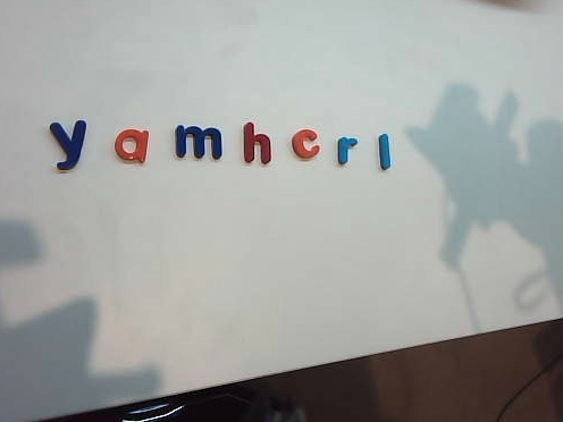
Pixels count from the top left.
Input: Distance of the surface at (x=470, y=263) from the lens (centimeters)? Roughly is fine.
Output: 47 centimeters
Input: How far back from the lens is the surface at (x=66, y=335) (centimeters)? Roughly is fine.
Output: 35 centimeters
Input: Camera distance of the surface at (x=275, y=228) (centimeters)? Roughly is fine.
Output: 41 centimeters
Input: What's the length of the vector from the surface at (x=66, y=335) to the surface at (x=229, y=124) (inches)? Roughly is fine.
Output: 7 inches
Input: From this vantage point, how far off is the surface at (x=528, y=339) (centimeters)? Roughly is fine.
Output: 146 centimeters
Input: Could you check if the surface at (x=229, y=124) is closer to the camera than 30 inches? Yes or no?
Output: Yes
